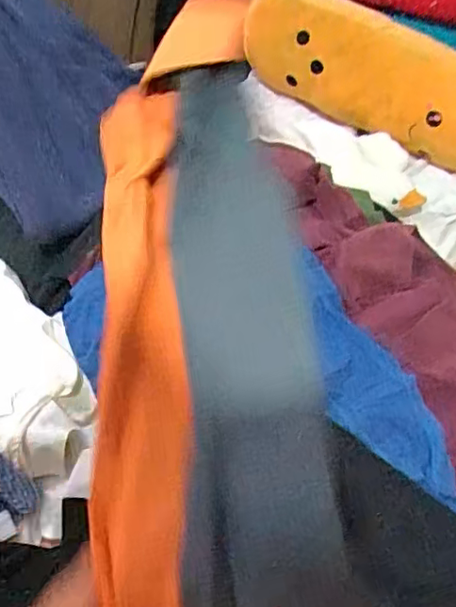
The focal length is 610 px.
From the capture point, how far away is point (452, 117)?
43.58 inches

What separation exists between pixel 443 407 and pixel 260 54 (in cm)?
90.7

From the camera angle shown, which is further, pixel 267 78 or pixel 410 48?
pixel 267 78

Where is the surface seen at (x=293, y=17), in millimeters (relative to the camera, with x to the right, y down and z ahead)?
(123, -545, 1197)

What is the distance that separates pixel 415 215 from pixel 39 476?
0.765m

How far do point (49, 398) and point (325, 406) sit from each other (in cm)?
36.6

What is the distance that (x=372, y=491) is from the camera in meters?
0.541

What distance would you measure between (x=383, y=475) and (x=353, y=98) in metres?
0.854

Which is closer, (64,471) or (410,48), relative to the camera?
(64,471)

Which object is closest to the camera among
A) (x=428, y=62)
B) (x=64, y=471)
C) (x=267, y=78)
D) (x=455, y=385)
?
(x=455, y=385)

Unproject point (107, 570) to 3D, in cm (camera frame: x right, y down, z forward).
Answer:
(-5.1, 11.4, 25.1)

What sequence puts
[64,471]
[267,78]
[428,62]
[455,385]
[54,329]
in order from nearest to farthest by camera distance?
[455,385] → [64,471] → [54,329] → [428,62] → [267,78]

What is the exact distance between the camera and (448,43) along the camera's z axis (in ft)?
3.615

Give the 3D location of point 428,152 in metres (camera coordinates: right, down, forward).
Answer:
(0.363, -0.272, 1.140)

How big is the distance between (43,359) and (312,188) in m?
0.393

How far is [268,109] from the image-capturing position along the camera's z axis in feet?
3.934

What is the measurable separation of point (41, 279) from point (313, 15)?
75.6 centimetres

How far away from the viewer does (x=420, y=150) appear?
1140 mm

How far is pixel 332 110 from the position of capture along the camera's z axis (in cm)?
125.1

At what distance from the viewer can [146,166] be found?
0.293m

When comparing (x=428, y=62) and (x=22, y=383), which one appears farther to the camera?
(x=428, y=62)

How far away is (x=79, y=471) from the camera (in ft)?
2.367

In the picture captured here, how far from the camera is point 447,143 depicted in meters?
1.121
